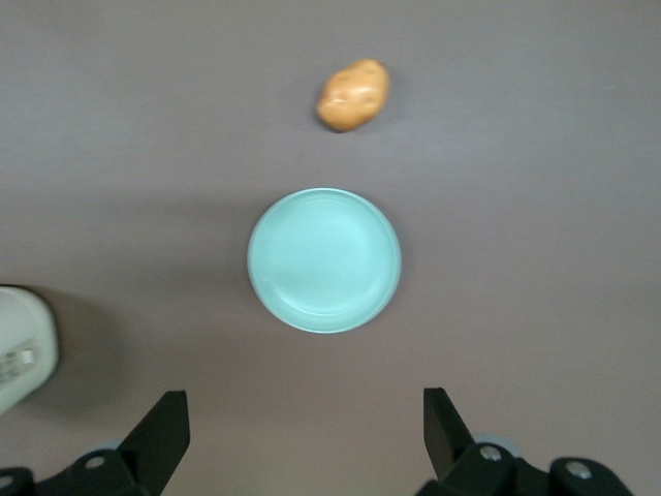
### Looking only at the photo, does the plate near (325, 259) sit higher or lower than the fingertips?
higher

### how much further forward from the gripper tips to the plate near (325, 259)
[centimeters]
39.0

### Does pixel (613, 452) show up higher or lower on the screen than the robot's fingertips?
lower

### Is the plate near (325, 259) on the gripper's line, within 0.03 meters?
yes

